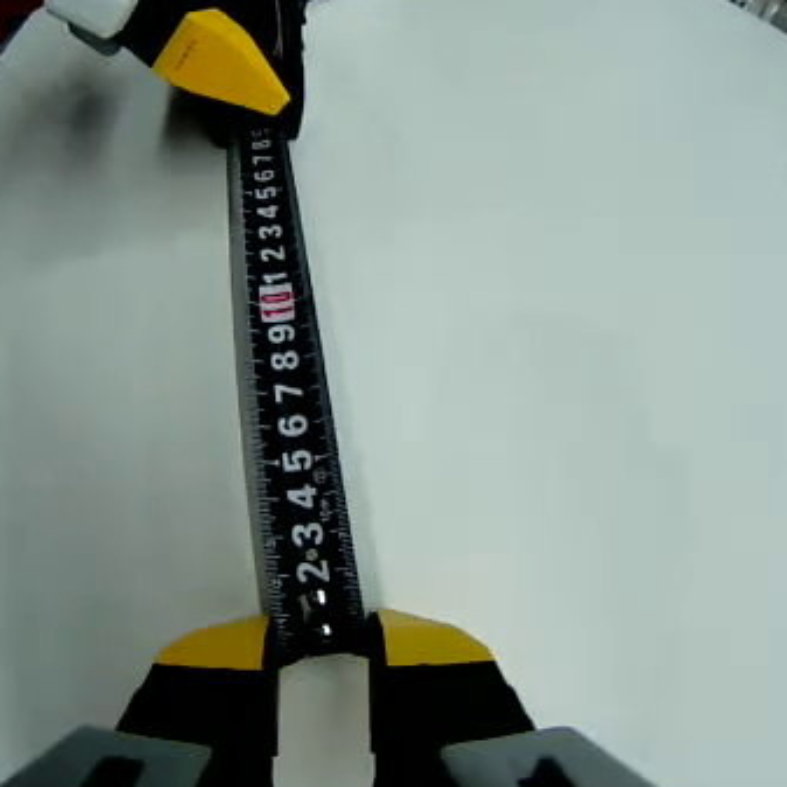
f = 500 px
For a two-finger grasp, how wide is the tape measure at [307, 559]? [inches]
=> 0.9
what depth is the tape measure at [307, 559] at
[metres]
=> 0.114
